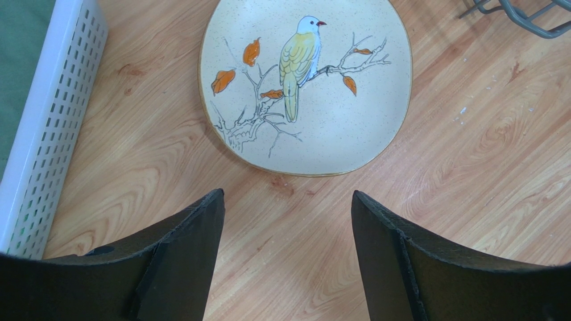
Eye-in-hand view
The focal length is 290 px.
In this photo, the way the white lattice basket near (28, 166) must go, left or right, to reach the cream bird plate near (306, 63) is right.
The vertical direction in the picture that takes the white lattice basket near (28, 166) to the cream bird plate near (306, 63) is up.
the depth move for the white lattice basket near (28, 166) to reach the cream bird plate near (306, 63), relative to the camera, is farther
